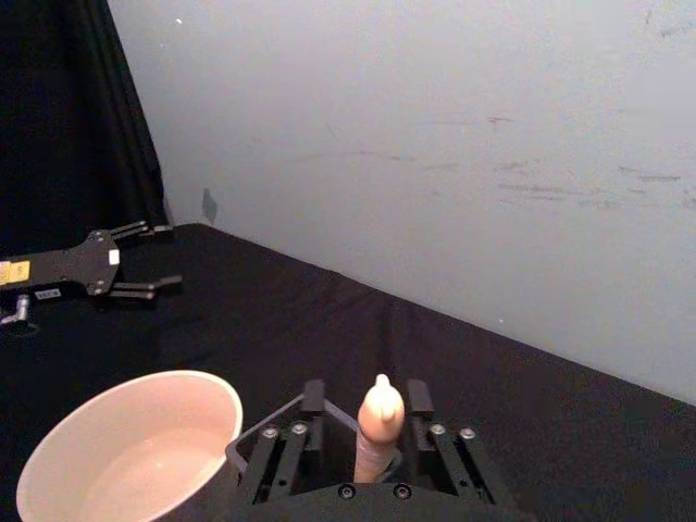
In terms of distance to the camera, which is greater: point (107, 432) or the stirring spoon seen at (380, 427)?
Point (107, 432).
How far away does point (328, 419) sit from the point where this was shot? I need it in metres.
Approximately 0.196 m.
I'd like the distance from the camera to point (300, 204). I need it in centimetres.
Approximately 63.5 cm.
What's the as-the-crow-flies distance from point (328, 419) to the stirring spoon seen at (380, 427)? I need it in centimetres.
Approximately 4.8 cm.
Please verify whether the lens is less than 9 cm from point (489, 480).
No.
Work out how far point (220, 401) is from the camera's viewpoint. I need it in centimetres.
Approximately 31.1 cm.
